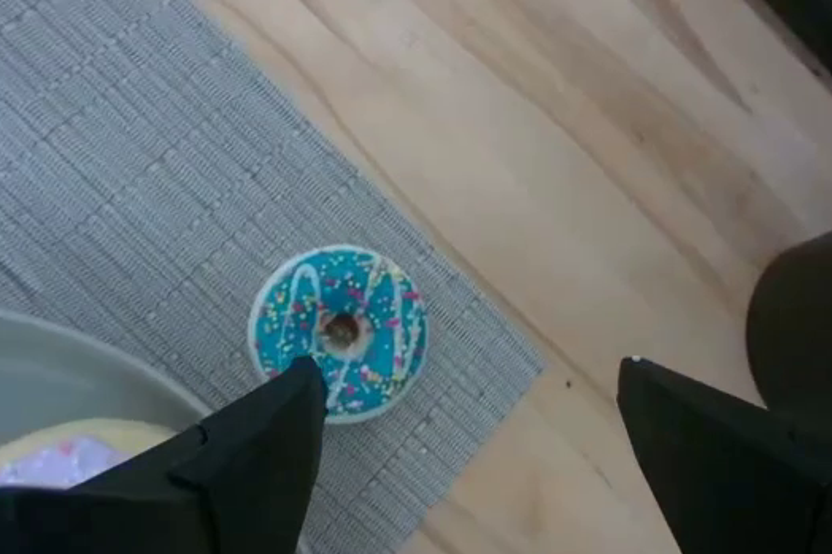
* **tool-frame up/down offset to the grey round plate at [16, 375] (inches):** down 0.3
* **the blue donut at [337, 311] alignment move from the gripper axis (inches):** left 1.4, up 0.0
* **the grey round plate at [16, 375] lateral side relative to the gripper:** left
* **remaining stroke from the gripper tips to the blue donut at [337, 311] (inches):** 1.3
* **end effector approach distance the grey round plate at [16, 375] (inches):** 0.6
